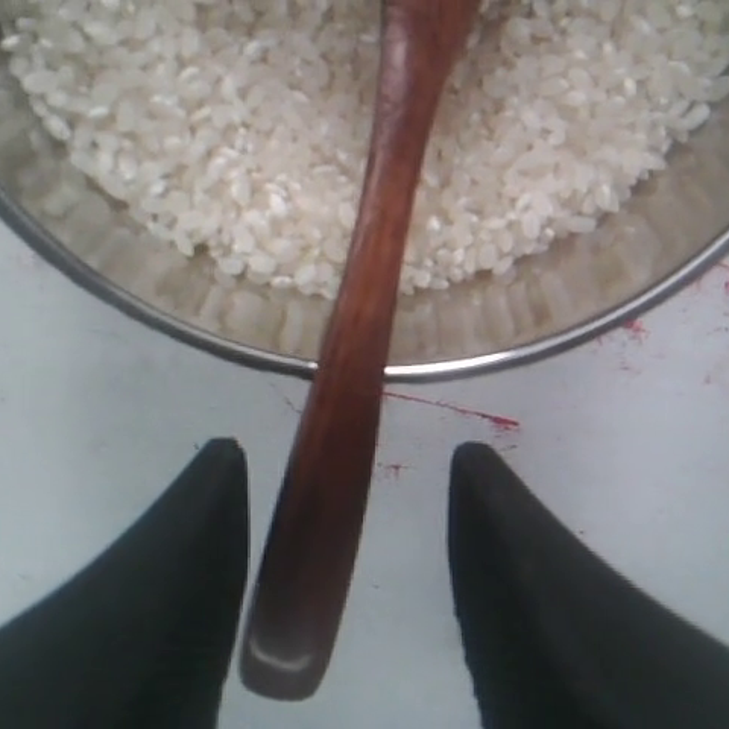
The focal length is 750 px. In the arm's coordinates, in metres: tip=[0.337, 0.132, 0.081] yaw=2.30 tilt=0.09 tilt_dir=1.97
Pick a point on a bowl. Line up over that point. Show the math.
Bowl: pixel (157, 277)
Going straight down, the gripper lands at: (346, 528)
Error right in the picture ≈ -0.032 m
Error up in the picture ≈ 0.034 m
Picture right, in the arm's axes = (cos(yaw), sin(yaw)) = (cos(2.30), sin(2.30)) = (-0.666, 0.746)
Picture up, in the arm's axes = (-sin(yaw), cos(yaw)) = (-0.746, -0.666)
Move = error right · picture right + error up · picture up = -0.032 · (-0.666, 0.746) + 0.034 · (-0.746, -0.666) = (-0.004, -0.047) m
Target = tip + move = (0.337, 0.132) + (-0.004, -0.047) = (0.333, 0.085) m
Distance to move = √((-0.004)² + (-0.047)²) = 0.047 m
Lined up to begin with (within 0.02 m)? 0.047 ≥ 0.02, so no
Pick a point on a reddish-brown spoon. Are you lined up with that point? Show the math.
Reddish-brown spoon: pixel (315, 532)
Going straight down, the gripper lands at: (346, 528)
Error right in the picture ≈ -0.006 m
Error up in the picture ≈ 0.005 m
Picture right, in the arm's axes = (cos(yaw), sin(yaw)) = (cos(2.30), sin(2.30)) = (-0.666, 0.746)
Picture up, in the arm's axes = (-sin(yaw), cos(yaw)) = (-0.746, -0.666)
Move = error right · picture right + error up · picture up = -0.006 · (-0.666, 0.746) + 0.005 · (-0.746, -0.666) = (0.000, -0.008) m
Target = tip + move = (0.337, 0.132) + (0.000, -0.008) = (0.337, 0.124) m
Distance to move = √(0.000² + (-0.008)²) = 0.008 m
Lined up (within 0.02 m)? 0.008 < 0.02, so yes
